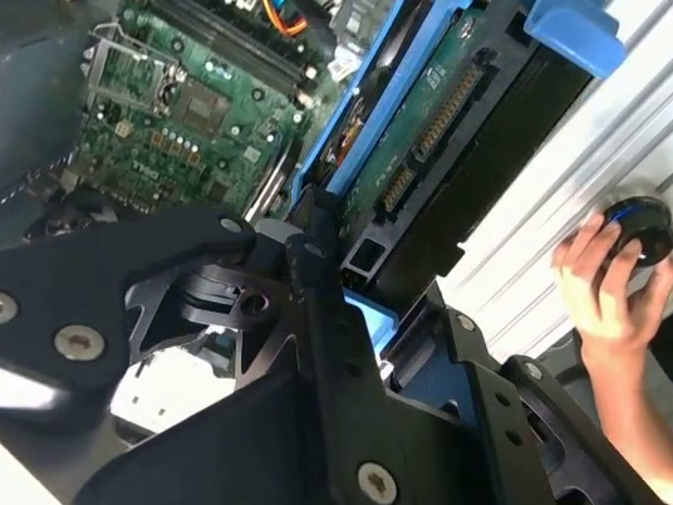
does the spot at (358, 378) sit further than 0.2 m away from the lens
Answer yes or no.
no
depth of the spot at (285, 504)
approx. 0.063 m
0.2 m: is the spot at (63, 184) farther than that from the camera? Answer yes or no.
yes
